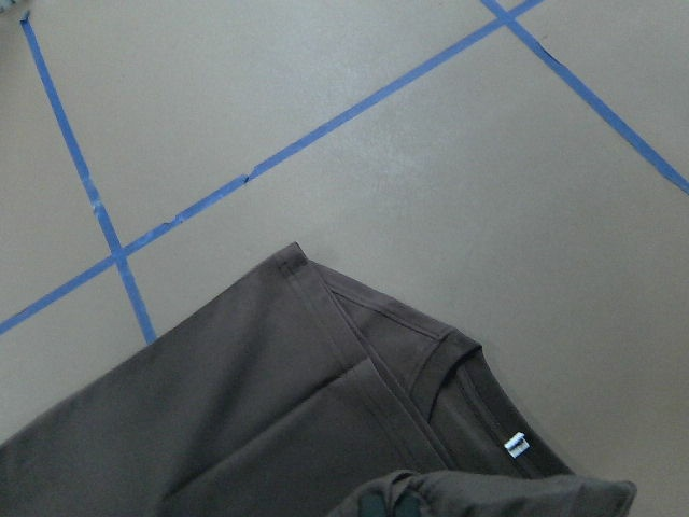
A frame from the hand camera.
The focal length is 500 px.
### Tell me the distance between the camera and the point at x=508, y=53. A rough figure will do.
42 cm

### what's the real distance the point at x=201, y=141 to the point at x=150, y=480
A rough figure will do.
28 cm

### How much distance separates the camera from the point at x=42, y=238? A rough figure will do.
44 cm

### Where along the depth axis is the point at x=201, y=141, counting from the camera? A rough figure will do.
45 cm

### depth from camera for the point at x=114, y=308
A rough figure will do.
40 cm

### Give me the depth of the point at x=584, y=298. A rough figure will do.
34 cm

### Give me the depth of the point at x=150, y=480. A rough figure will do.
34 cm

